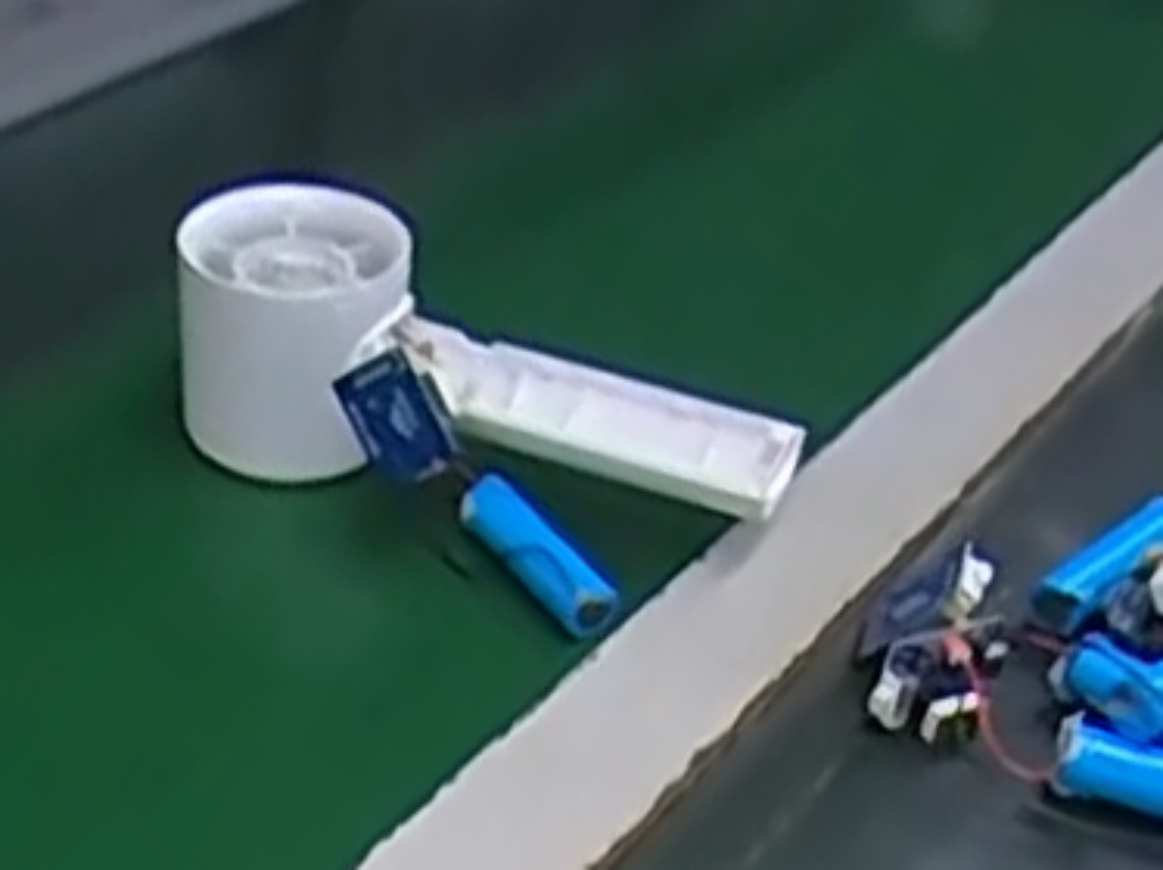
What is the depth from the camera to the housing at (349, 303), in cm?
49.2
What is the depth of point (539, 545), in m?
0.47
